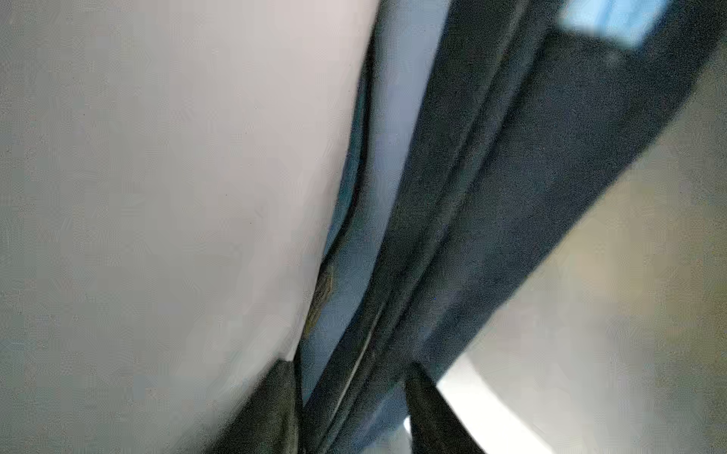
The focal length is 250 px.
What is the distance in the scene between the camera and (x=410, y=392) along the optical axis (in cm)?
8.1

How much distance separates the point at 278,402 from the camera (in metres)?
0.074

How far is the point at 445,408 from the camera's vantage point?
0.223 feet

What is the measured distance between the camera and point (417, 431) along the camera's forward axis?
0.242ft

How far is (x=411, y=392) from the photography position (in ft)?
0.264

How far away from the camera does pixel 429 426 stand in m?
0.065

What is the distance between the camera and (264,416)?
2.62 inches

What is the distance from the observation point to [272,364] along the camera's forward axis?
3.33 inches
